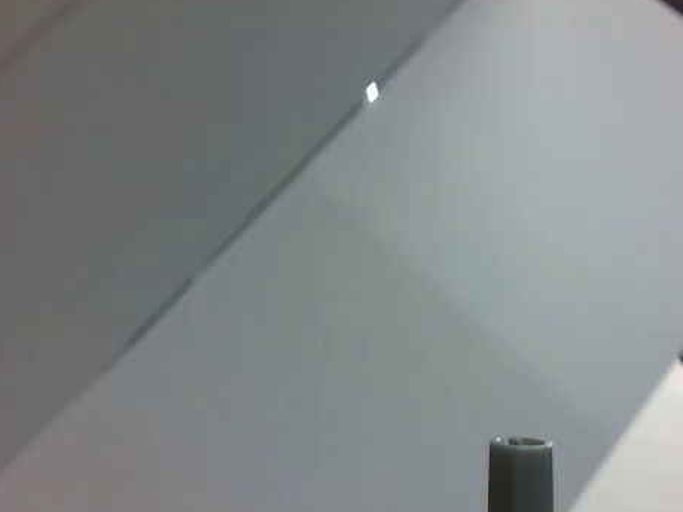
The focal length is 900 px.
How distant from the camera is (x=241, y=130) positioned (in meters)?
0.728

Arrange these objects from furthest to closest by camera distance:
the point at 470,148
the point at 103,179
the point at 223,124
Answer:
the point at 470,148, the point at 223,124, the point at 103,179

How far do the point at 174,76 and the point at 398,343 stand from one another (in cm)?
38.5

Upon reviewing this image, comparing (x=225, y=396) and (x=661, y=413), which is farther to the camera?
(x=661, y=413)

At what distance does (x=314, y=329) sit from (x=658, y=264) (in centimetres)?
36.1

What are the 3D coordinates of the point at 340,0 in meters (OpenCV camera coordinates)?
(-0.002, -0.202, 0.732)

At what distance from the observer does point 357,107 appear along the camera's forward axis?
2.973 feet

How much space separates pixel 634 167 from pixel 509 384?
29.3cm

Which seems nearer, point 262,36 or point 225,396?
point 262,36

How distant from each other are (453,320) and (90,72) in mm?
485

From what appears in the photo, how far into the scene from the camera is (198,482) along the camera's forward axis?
798mm

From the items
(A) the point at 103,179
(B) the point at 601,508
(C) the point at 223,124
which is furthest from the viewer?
(B) the point at 601,508

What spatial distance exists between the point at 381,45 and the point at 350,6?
11.1cm

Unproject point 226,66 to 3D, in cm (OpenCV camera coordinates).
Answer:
(-8.2, -13.6, 65.2)

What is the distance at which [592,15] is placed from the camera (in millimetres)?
1072

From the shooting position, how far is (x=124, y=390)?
825 millimetres

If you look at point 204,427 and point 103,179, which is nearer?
point 103,179

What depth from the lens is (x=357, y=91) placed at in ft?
2.901

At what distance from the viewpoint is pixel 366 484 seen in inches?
32.11

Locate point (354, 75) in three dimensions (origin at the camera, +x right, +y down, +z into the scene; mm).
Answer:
(12, -167, 849)

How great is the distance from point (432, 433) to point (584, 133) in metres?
0.390

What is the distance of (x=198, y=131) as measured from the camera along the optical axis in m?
0.674

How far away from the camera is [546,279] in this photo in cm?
93.7
